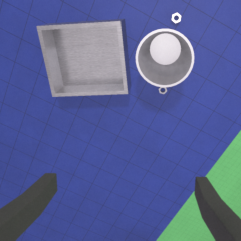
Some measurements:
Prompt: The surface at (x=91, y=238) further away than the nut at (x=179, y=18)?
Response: Yes.

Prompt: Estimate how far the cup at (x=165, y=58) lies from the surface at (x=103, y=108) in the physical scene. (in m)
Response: 0.141 m.

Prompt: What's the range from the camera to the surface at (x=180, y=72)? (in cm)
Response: 38.1 cm.

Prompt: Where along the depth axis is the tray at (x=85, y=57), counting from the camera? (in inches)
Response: 17.7 in.

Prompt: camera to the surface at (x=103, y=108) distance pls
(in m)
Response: 0.487 m.

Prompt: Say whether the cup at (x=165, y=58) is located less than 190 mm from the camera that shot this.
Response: No.

